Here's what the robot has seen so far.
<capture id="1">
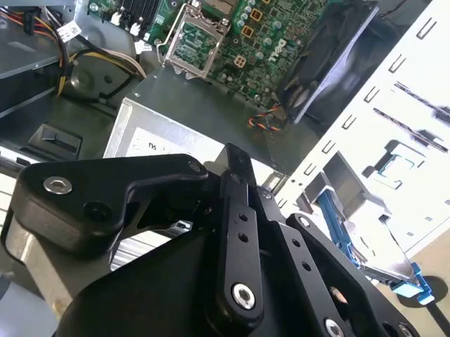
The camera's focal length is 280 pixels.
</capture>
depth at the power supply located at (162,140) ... 21.9 centimetres
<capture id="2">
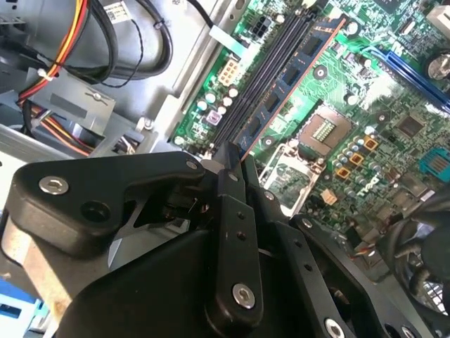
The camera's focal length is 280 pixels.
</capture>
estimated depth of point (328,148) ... 26.7 centimetres
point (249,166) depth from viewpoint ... 14.5 centimetres
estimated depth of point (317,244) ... 10.5 centimetres
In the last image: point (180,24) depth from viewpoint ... 23.0 centimetres
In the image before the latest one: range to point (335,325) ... 6.5 centimetres
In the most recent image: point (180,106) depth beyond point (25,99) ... 6.2 centimetres
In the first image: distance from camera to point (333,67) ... 18.9 centimetres
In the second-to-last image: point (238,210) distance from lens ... 9.5 centimetres
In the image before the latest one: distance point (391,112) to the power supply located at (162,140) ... 30.3 centimetres
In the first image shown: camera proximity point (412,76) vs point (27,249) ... Point (27,249)
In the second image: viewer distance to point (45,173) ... 7.0 centimetres
